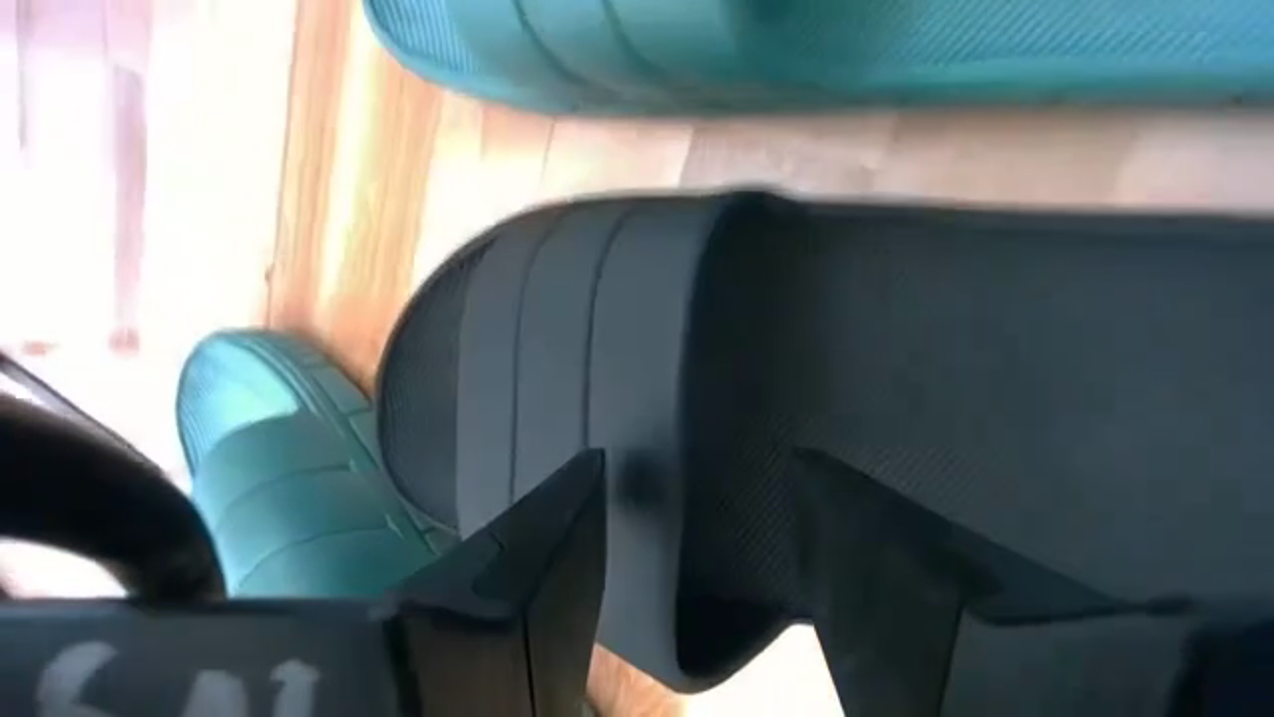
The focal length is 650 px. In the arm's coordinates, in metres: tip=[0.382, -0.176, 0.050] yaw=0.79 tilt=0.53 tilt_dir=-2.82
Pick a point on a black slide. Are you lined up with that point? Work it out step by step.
Black slide: at (922, 407)
Where the gripper would land: (701, 476)
Offset right in the image ~ 0.032 m
Offset up in the image ~ 0.010 m
Image right, in the arm's axes = (cos(yaw), sin(yaw)) = (cos(0.79), sin(0.79)) = (0.704, 0.710)
Image up, in the arm's axes = (-sin(yaw), cos(yaw)) = (-0.710, 0.704)
Move = offset right * image right + offset up * image up = 0.032 * (0.704, 0.710) + 0.010 * (-0.710, 0.704) = (0.015, 0.030) m
New position = tip + move = (0.382, -0.176) + (0.015, 0.030) = (0.397, -0.146) m
Length of the move = sqrt(0.015**2 + 0.030**2) = 0.034 m
Lined up (within 0.02 m)? 0.034 >= 0.02, so no
